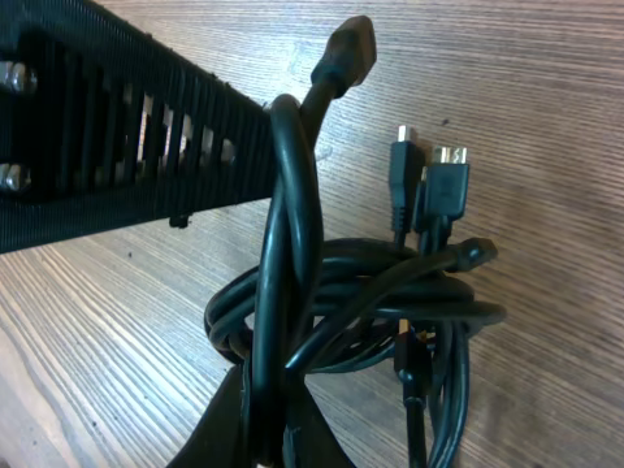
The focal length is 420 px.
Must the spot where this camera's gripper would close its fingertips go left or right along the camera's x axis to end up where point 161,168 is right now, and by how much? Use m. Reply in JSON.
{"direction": "left", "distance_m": 0.025}

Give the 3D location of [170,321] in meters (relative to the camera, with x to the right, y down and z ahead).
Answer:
(-0.100, 0.062, 0.289)

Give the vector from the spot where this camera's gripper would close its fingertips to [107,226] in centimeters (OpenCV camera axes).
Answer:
(-3.8, -3.6, 0.0)

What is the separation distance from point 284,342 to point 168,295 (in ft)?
0.760

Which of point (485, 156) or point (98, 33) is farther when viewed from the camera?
point (485, 156)

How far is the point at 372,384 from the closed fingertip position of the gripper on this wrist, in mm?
139

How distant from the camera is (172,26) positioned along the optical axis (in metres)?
0.317

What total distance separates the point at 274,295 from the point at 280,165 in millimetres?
26

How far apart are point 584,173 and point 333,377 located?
0.495 ft

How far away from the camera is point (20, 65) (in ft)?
0.261

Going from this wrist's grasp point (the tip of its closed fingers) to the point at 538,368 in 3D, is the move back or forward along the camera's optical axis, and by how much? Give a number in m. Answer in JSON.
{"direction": "forward", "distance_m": 0.095}

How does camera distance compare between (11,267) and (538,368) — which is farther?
(11,267)

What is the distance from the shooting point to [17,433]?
1.207 ft

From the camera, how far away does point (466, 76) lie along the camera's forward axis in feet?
0.702

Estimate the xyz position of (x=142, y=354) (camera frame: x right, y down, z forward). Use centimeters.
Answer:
(-12.6, 8.9, 29.9)

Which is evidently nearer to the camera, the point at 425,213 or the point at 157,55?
the point at 157,55

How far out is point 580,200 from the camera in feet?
0.618

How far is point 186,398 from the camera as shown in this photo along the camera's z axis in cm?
27.6

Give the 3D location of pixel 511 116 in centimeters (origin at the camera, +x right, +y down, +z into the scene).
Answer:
(9.1, -5.4, 20.3)

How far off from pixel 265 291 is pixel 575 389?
6.35 inches

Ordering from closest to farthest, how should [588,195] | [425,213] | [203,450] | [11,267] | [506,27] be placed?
[203,450] < [425,213] < [588,195] < [506,27] < [11,267]

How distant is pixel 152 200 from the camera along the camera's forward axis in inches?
3.80

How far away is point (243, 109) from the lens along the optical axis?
0.095 meters

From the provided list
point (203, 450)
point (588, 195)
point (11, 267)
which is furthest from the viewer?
point (11, 267)

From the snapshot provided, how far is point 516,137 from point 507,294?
0.071 m

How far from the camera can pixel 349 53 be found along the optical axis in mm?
111

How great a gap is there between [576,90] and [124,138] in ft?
0.620
